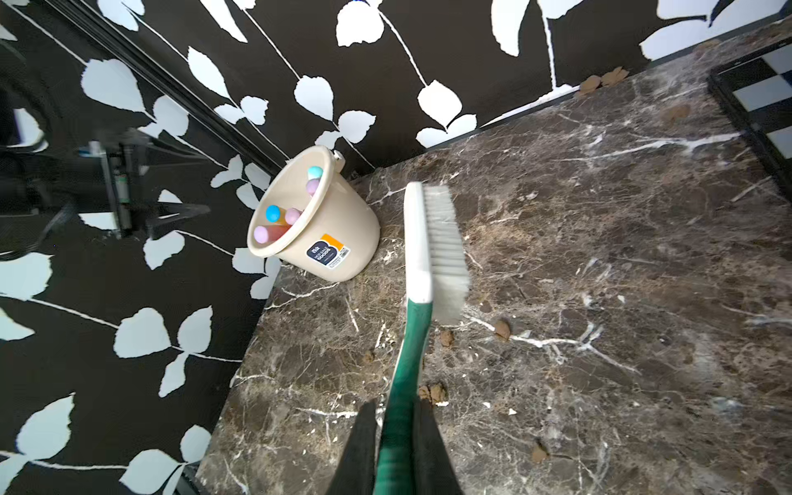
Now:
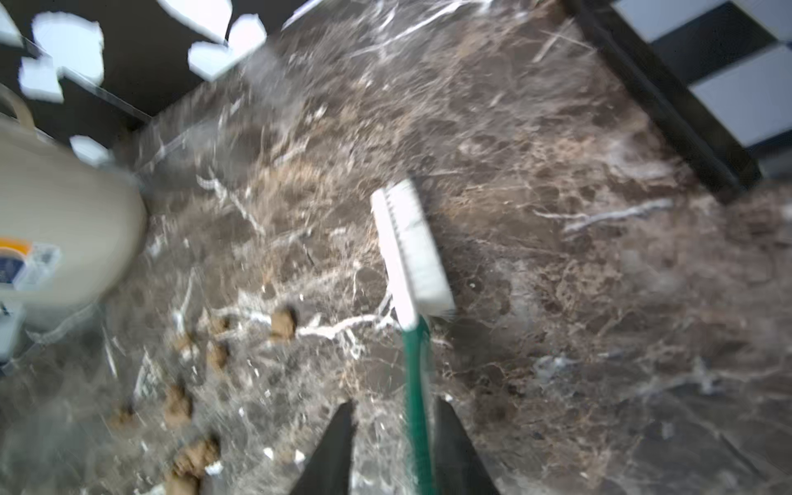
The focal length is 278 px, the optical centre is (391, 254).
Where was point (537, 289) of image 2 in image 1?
[717, 354]
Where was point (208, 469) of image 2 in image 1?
[438, 403]
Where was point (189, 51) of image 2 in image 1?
[419, 132]
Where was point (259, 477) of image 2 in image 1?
[480, 417]
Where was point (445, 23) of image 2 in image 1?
[650, 155]
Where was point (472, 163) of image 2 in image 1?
[668, 260]
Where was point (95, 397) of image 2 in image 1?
[343, 342]
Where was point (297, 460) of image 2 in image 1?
[510, 414]
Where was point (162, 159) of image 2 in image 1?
[390, 200]
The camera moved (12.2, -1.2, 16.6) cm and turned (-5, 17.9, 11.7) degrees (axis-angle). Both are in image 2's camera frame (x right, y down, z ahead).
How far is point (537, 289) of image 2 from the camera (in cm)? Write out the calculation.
Match in image 1: (717, 354)
Lens distortion: small
With the camera's turn undone = (717, 354) rotated by (5, -17.9, -11.7) degrees = (567, 264)
Parallax in x = 567 − 537 = 30 px
Pixels from centre = 567 − 391 = 176 px
Depth = (focal length × move right − pixels from centre × move ahead) / parallax = (278 × 12.2 − 176 × 16.6) / 30 = (3391.6 − 2921.6) / 30 = 470 / 30 = 15.7 cm
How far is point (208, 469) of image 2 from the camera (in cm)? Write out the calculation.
Match in image 1: (438, 403)
Lens distortion: small, but non-square pixels can throw off triangulation
Estimated depth ≈ 21.7 cm
